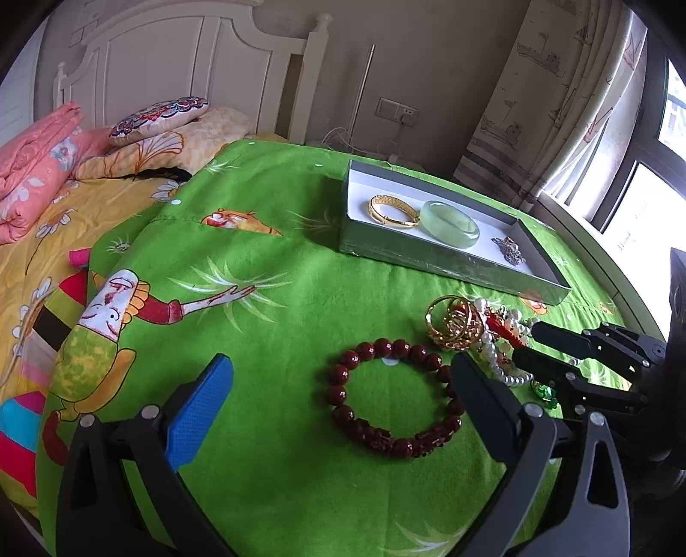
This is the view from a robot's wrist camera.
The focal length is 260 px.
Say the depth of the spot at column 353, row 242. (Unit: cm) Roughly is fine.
Roughly 21 cm.

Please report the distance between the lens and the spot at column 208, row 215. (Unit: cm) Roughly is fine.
Roughly 22 cm.

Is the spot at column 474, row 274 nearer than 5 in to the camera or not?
Nope.

